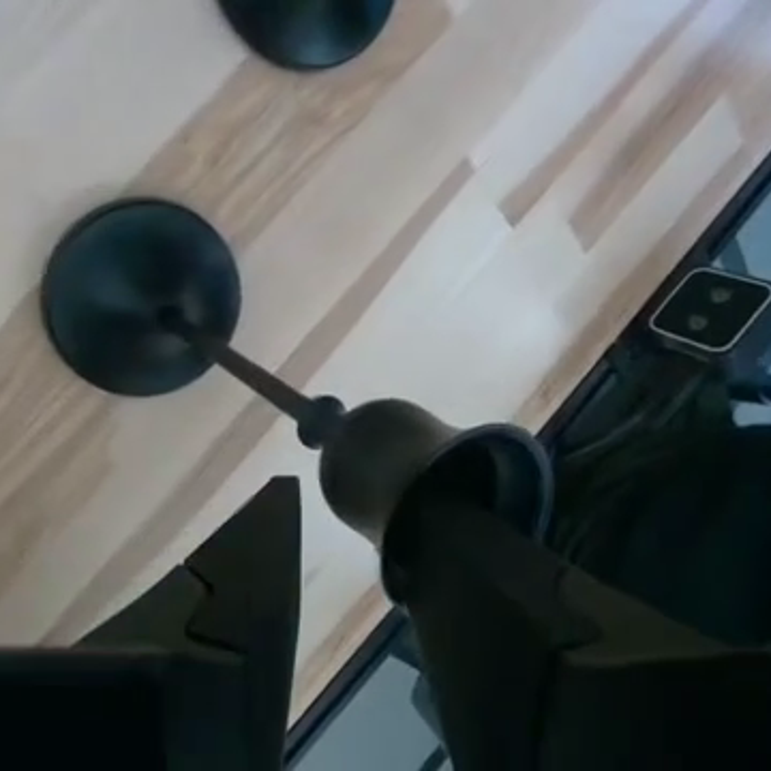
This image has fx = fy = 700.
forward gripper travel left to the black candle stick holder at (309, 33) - 0.161 m
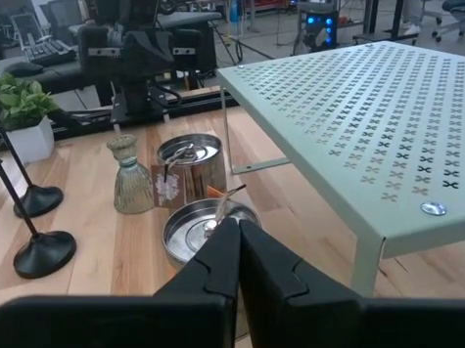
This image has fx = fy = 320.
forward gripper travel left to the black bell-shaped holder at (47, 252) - 0.204 m
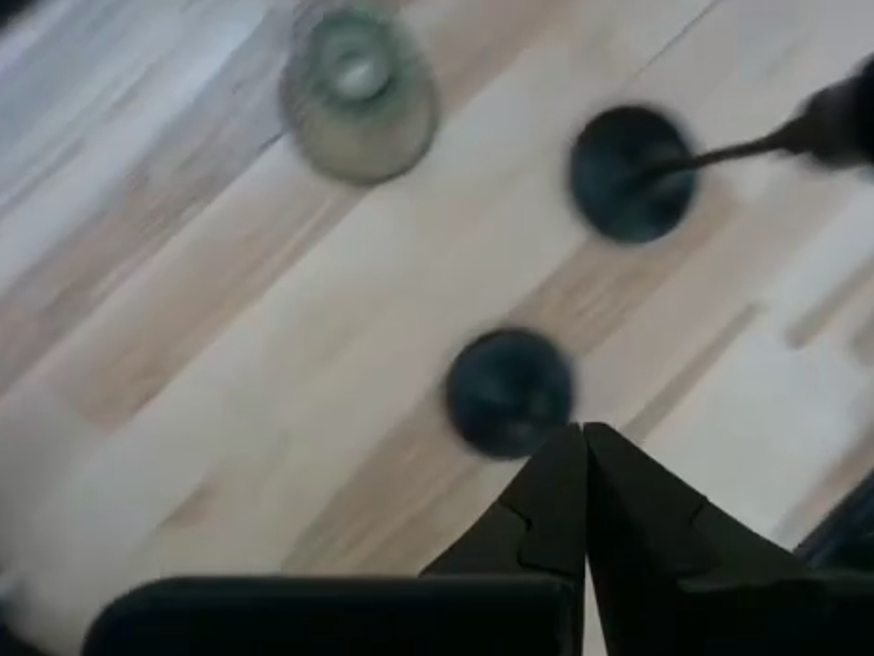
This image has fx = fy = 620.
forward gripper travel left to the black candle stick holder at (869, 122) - 0.064 m
